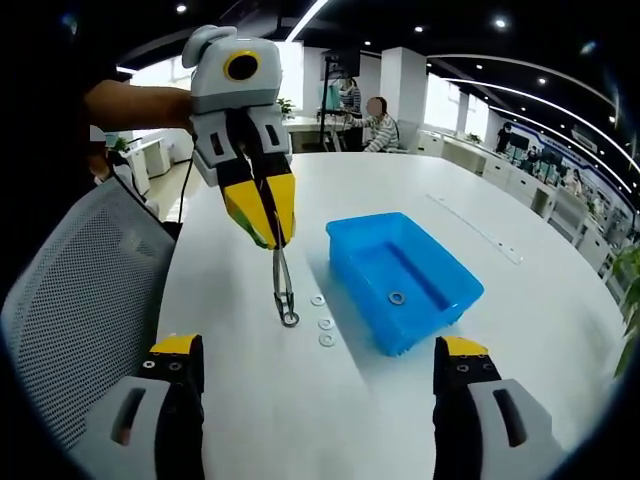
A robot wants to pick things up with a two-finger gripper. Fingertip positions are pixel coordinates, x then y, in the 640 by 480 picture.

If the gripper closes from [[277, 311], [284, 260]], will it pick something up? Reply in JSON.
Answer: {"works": true}

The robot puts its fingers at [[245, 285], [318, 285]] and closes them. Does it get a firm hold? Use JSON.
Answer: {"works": true}

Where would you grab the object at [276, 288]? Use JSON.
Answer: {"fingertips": [[282, 313], [285, 259]]}

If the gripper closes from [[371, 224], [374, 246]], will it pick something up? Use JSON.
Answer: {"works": true}

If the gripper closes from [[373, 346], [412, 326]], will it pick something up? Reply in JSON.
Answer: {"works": false, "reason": "off_balance"}

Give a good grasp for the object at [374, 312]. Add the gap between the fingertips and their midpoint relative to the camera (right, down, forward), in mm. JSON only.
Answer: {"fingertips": [[343, 316], [384, 297]], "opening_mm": 50, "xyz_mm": [43, 61, 198]}

